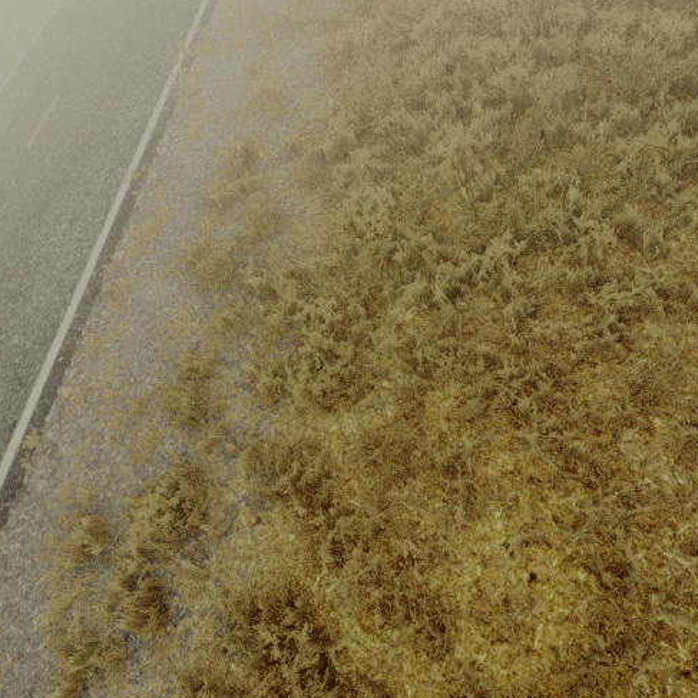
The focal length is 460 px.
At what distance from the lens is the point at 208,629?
14.2ft

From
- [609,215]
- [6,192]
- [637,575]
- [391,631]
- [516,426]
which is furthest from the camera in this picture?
[6,192]

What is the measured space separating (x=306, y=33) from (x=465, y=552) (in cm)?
854

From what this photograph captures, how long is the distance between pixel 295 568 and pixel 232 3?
37.2 ft

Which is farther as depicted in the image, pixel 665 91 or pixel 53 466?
pixel 53 466

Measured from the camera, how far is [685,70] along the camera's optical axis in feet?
16.0

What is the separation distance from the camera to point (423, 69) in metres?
5.99

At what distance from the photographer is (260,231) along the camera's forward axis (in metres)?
6.02

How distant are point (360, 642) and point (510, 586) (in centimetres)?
134

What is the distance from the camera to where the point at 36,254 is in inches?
302

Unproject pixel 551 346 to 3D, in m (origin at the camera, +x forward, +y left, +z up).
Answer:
(4.48, -1.91, 0.04)

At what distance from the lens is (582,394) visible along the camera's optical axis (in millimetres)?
4206

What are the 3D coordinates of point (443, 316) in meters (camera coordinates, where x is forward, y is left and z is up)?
(4.62, -0.93, 0.34)

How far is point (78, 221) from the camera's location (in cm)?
772

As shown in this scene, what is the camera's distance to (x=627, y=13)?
5.24 m

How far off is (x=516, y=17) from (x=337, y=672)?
25.2ft

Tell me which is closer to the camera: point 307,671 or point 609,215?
point 307,671

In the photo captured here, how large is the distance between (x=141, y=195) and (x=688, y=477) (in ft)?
27.0

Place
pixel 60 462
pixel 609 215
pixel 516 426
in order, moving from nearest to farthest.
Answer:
1. pixel 516 426
2. pixel 609 215
3. pixel 60 462

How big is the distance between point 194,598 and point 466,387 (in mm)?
3204

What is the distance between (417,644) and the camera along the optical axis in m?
3.86

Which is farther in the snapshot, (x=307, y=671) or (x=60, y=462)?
(x=60, y=462)

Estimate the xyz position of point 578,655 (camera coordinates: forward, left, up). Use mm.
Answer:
(3334, -1558, -2088)
